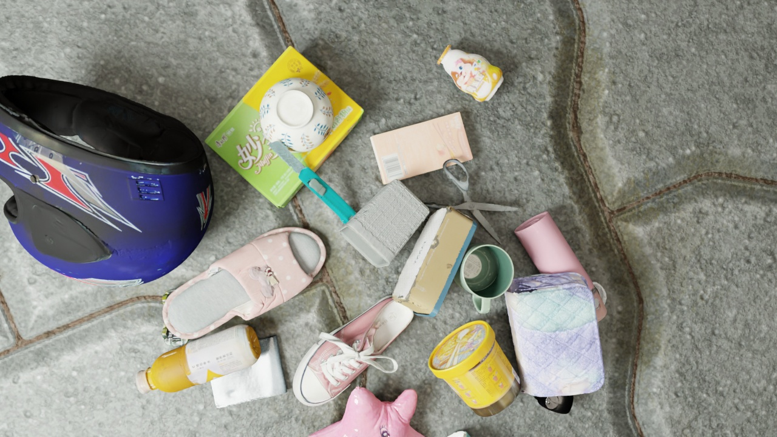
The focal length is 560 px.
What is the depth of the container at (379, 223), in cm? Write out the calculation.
Edge pixels: (358, 252), (415, 196)
True span across the line of sight ~ 13.0 cm
Span in the image = sqrt((415 - 358)**2 + (252 - 196)**2) = 80 px
Depth = focal length * true span / span in the image = 560 * 13.0 / 80 = 91.0 cm
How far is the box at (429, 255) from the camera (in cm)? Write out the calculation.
Edge pixels: (458, 211), (412, 311)
True span across the line of sight ~ 17.5 cm
Span in the image = sqrt((458 - 412)**2 + (311 - 211)**2) = 110 px
Depth = focal length * true span / span in the image = 560 * 17.5 / 110 = 89.1 cm
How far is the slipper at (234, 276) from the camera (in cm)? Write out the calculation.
Edge pixels: (167, 330), (321, 240)
True span across the line of sight ~ 28.4 cm
Span in the image = sqrt((321 - 167)**2 + (330 - 240)**2) = 178 px
Depth = focal length * true span / span in the image = 560 * 28.4 / 178 = 89.3 cm
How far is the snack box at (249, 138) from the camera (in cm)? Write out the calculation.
Edge pixels: (329, 77), (242, 176)
True span across the line of sight ~ 21.2 cm
Span in the image = sqrt((329 - 242)**2 + (176 - 77)**2) = 132 px
Depth = focal length * true span / span in the image = 560 * 21.2 / 132 = 89.9 cm
